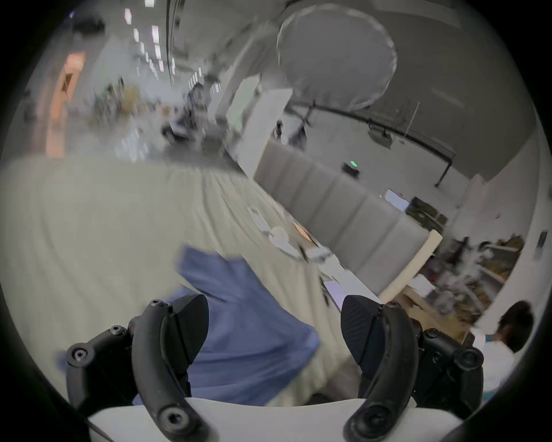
Q1. Is the spot at column 146, row 129 further back in the scene than the spot at column 340, row 278? Answer yes or no.
A1. Yes.

Q2. Straight-line distance, the spot at column 146, row 129 to the spot at column 281, row 108 in cm? Number only.
A2. 348.4

Q3. Between the spot at column 149, row 214 and the spot at column 281, row 108, which is further from where the shot was taken?
A3. spot at column 281, row 108

Q4. How far into the scene is the spot at column 398, row 213, counting from the camera in cm? Number only.
A4. 53.9

Q5. Please tell me the depth of the spot at column 252, row 97 as seen from the camera. (Unit: cm) Number only.
A5. 320.5

